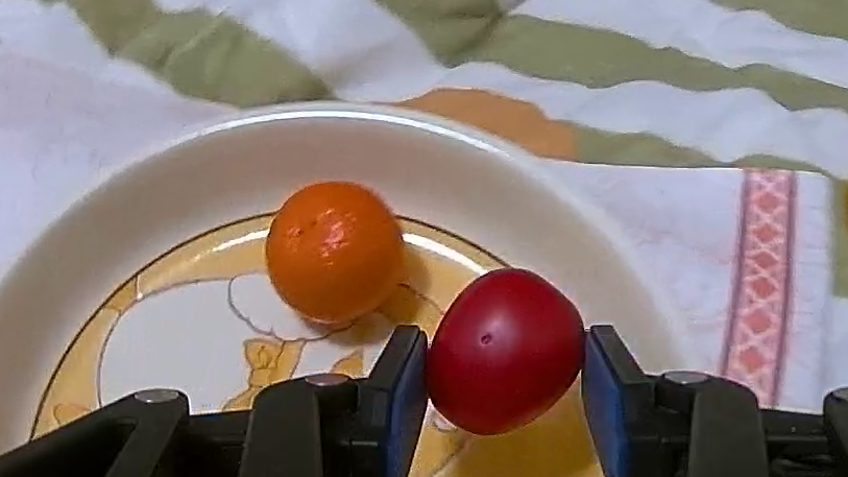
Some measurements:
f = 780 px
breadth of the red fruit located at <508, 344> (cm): 2.6
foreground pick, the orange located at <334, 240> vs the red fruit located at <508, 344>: red fruit
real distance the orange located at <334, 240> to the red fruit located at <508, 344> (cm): 7.3
